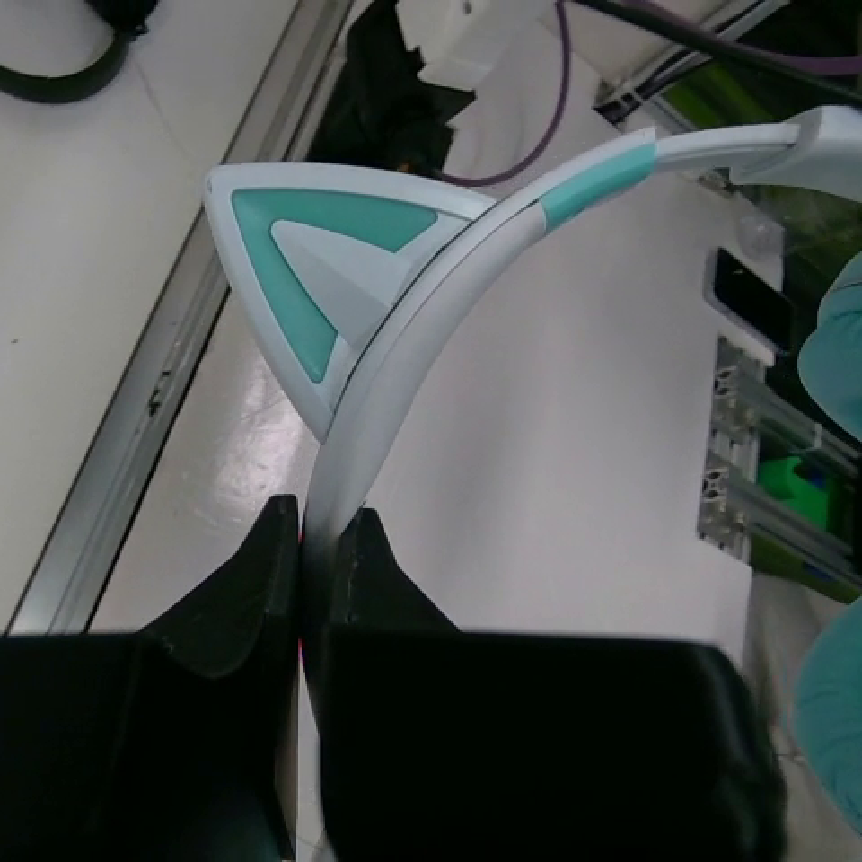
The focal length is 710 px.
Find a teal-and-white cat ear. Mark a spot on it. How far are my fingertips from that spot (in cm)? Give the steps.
Where the fingertips would meet: pixel (326, 516), depth ≈ 14.9 cm
Teal-and-white cat ear: pixel (322, 243), depth ≈ 12.8 cm
Forward = object depth - fingertip depth = 12.8 - 14.9 = -2.1 cm
Right of the fingertips ≈ 0.0 cm
Down from the fingertips ≈ -5.2 cm
Straight-line distance = √(forward² + right² + down²) = √((-2.1)² + 0.0² + (-5.2)²) = 5.6 cm
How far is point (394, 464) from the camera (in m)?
0.540
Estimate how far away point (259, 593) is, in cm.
9.4
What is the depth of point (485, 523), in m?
0.572
